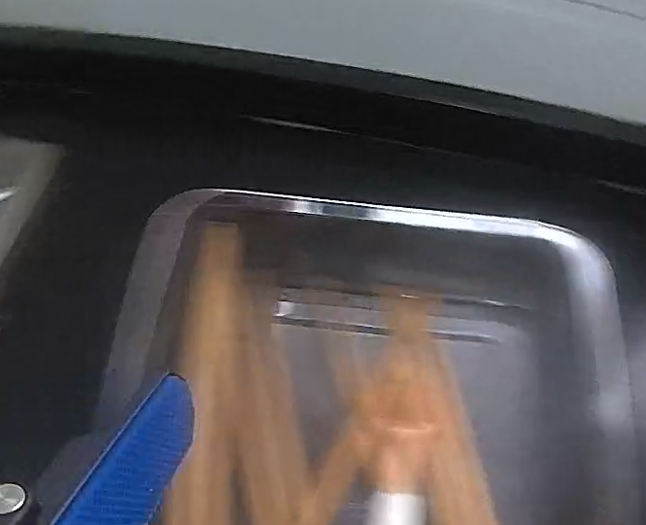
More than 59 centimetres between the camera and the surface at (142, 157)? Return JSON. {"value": false}
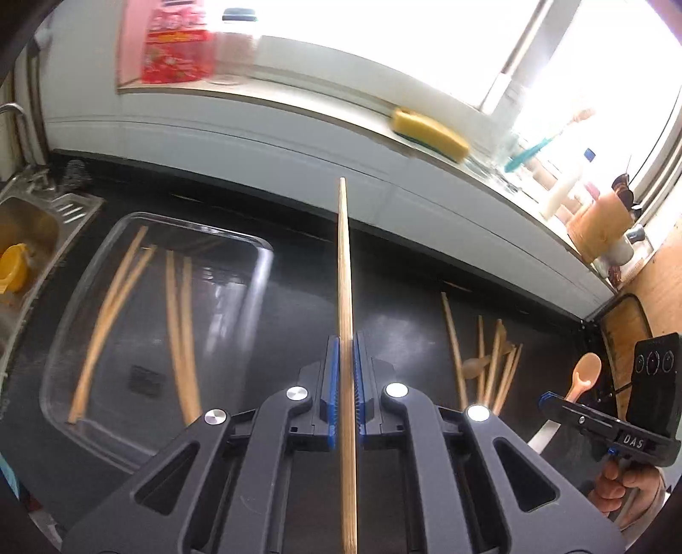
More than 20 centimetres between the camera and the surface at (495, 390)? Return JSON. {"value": true}
